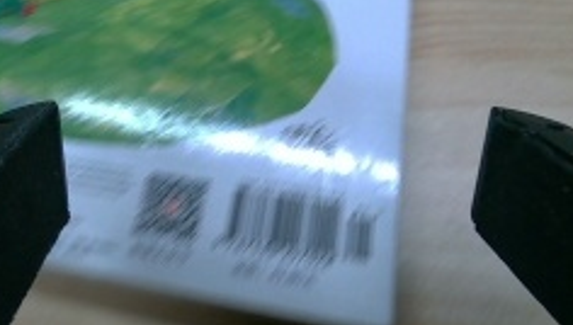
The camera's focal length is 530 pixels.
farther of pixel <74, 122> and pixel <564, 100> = pixel <564, 100>
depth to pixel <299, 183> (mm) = 122
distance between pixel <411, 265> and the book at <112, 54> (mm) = 92
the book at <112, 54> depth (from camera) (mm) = 136
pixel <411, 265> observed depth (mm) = 131
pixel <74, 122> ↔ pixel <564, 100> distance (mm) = 129
